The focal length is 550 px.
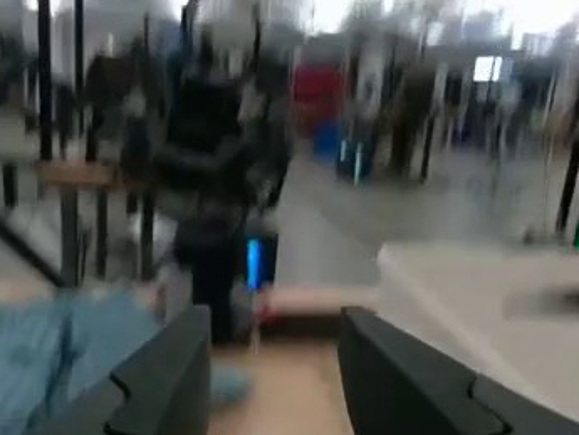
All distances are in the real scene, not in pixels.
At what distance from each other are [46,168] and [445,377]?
1.990m

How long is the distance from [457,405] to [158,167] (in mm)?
442

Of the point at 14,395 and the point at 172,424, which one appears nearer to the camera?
the point at 172,424

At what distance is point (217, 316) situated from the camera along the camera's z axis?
0.691 meters

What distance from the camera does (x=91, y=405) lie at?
63 millimetres

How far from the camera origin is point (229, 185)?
0.500 m

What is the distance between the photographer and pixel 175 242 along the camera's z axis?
0.674 metres

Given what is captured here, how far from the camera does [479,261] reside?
40.7 cm

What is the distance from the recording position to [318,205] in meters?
4.914

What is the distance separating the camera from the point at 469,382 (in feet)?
0.245

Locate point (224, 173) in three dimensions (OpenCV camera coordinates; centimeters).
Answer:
(-6.1, -3.9, 49.5)

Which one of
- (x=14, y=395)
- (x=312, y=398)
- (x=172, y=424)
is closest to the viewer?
(x=172, y=424)

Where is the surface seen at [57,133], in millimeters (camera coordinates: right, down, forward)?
(-902, -327, 2047)

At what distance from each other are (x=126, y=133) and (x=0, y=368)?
22.7cm

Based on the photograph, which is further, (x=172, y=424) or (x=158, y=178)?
(x=158, y=178)

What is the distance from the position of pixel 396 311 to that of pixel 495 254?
4.32 inches

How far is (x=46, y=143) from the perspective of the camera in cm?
197.0

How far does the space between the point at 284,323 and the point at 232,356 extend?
0.332 feet

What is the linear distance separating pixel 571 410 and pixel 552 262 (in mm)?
118

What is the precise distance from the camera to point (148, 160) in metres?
0.485

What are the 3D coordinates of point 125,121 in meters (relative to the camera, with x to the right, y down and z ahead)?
(-0.150, -0.087, 0.484)

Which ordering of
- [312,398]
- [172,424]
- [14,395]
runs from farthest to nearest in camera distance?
[312,398], [14,395], [172,424]
